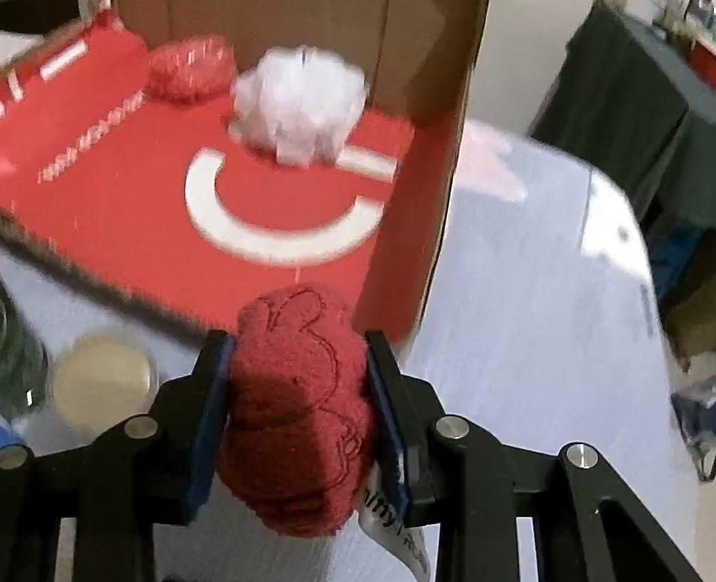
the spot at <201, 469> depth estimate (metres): 0.077
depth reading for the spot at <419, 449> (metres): 0.080
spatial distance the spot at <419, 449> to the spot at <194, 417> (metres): 0.044
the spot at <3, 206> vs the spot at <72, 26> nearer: spot at <3, 206>
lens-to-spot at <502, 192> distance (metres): 0.330
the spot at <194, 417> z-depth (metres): 0.082
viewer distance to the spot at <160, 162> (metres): 0.288
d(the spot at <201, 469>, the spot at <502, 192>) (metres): 0.311
